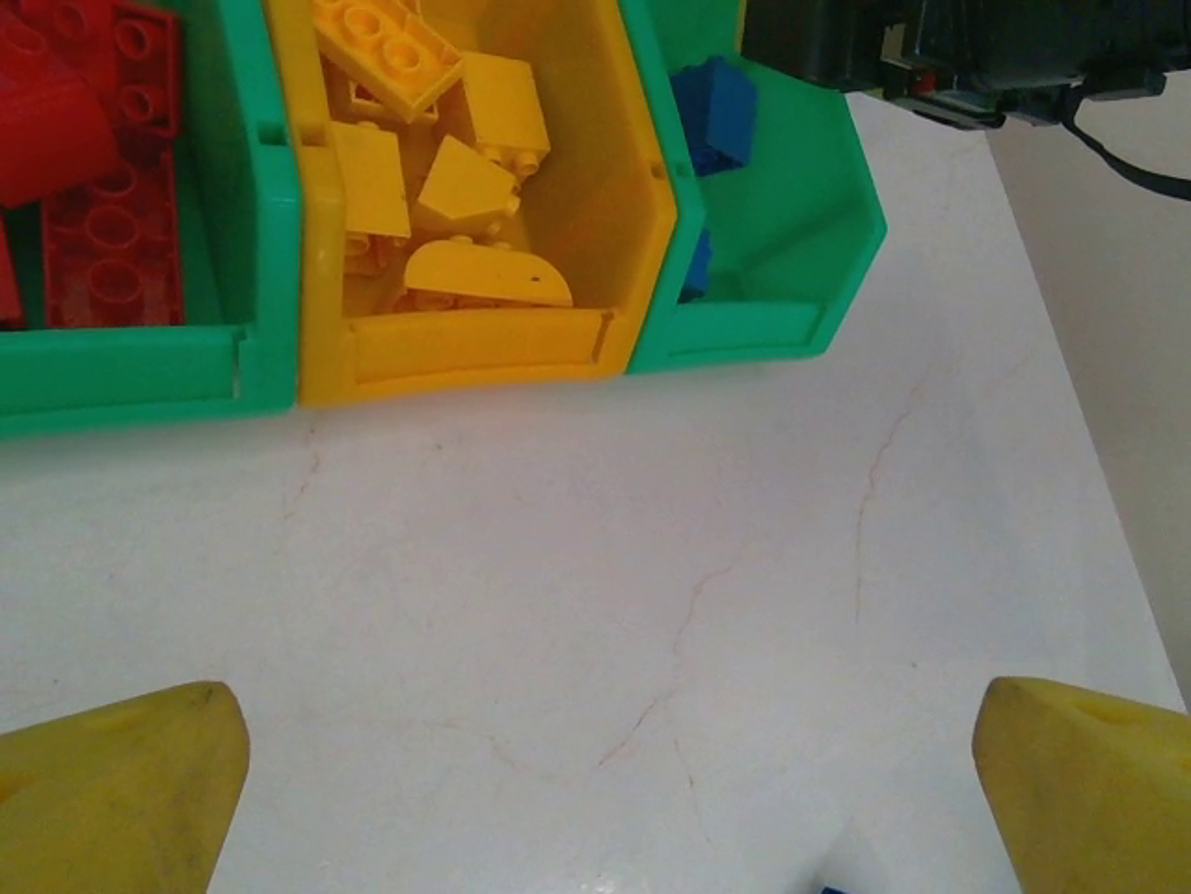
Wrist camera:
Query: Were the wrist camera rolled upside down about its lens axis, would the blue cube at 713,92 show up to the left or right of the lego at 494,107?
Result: left
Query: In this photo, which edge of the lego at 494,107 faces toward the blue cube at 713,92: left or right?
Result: right
